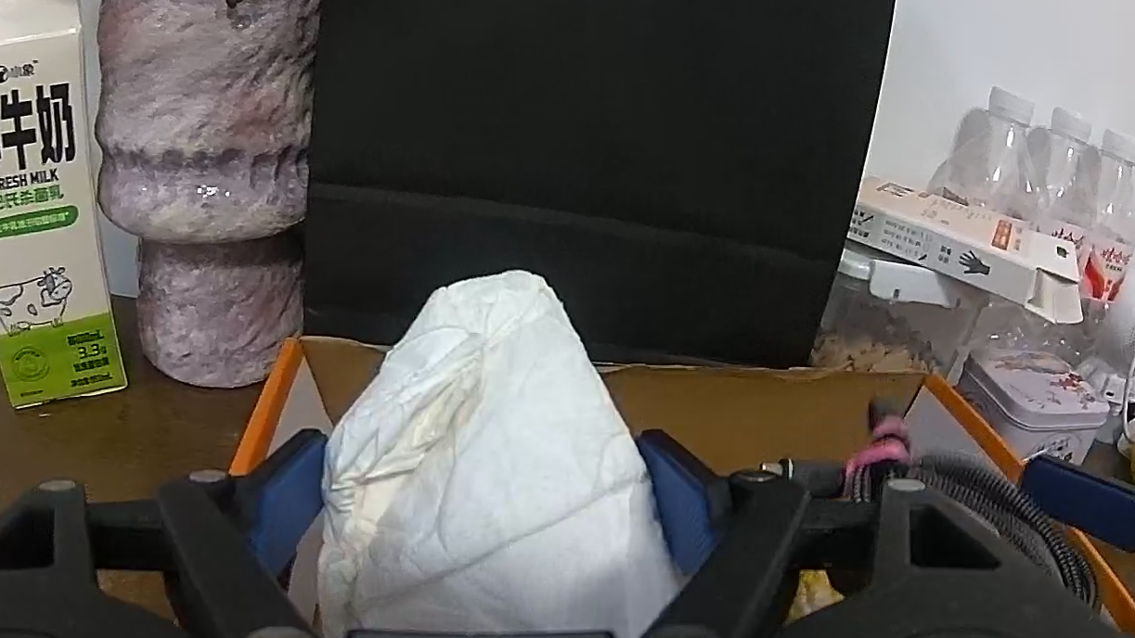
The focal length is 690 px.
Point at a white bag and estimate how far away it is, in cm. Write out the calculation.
Location: (484, 485)
Endpoints: (328, 453), (643, 465)
Apparent span = sqrt((643 - 328)^2 + (465 - 453)^2) = 315 px
Real span ≈ 6.3 cm
Depth = focal length * real span / apparent span = 690 * 6.3 / 315 = 13.8 cm
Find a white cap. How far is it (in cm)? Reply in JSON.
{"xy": [1005, 104], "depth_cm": 33.4}
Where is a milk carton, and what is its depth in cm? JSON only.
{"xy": [15, 70], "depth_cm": 25.8}
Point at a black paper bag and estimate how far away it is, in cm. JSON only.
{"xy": [603, 41], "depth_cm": 27.7}
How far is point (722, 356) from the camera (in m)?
0.321
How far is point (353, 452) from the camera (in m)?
0.133
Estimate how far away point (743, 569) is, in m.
0.072
